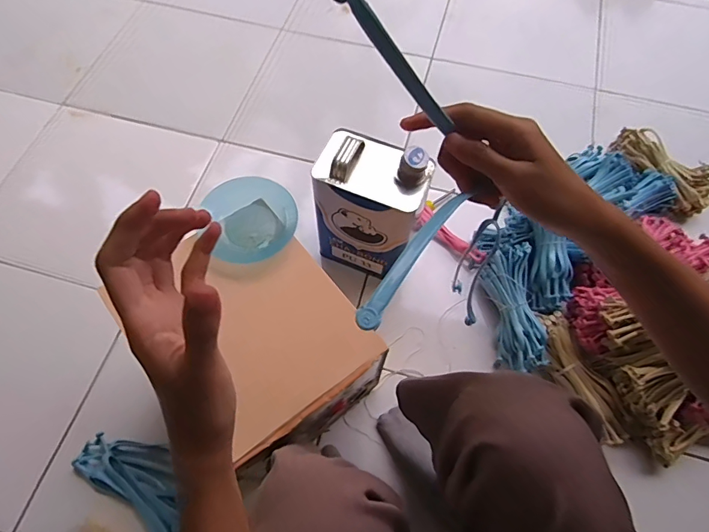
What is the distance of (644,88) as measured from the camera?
133.5 centimetres

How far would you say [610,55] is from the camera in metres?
1.319

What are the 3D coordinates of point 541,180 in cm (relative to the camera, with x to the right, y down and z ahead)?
(12.0, -5.4, 28.6)

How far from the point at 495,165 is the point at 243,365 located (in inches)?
14.42

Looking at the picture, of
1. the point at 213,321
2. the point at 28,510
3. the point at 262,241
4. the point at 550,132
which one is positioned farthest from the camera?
the point at 550,132

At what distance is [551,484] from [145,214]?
0.317 m

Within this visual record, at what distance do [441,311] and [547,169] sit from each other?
51.0 cm

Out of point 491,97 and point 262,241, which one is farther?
point 491,97

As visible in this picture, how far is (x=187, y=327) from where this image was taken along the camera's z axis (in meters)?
0.197

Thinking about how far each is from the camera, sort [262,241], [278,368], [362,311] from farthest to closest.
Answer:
[262,241] → [278,368] → [362,311]

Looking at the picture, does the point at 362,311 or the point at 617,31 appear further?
the point at 617,31

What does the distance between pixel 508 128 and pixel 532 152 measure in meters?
0.023

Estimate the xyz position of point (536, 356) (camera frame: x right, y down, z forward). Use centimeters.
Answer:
(28.9, 14.5, 69.9)

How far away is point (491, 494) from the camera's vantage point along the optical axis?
0.337m

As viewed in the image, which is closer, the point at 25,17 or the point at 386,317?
the point at 386,317

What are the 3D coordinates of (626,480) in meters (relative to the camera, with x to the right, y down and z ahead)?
(0.424, 0.334, 0.678)

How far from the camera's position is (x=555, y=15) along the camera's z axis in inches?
47.95

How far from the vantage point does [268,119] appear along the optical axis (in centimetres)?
181.8

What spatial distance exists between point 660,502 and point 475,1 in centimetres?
122.6

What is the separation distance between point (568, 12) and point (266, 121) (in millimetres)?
1120

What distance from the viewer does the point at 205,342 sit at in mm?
202

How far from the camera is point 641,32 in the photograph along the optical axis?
1.242m

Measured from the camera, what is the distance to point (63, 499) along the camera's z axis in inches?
26.01
